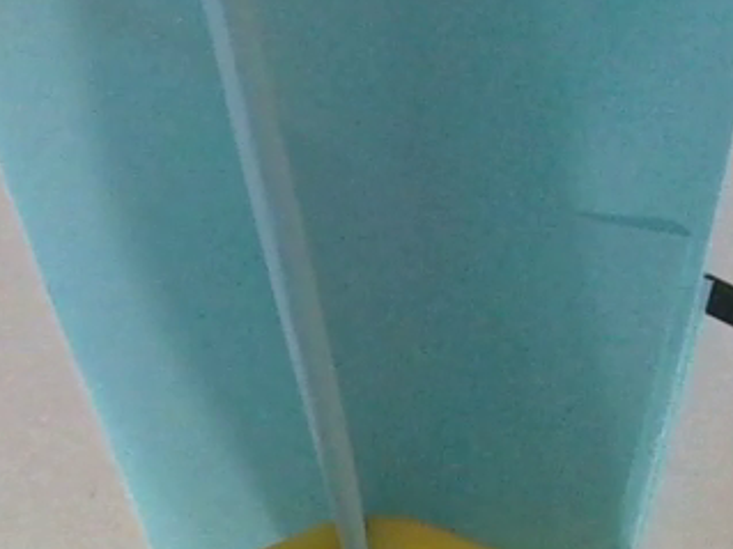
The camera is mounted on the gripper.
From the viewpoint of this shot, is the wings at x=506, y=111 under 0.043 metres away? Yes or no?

No.

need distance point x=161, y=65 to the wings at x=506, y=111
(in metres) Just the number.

0.042

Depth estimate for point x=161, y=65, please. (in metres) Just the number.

0.108

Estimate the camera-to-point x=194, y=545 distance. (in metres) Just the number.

0.102

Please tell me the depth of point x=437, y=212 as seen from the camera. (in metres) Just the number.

0.100

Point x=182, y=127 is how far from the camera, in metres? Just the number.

0.107

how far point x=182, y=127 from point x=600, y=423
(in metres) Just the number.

0.058

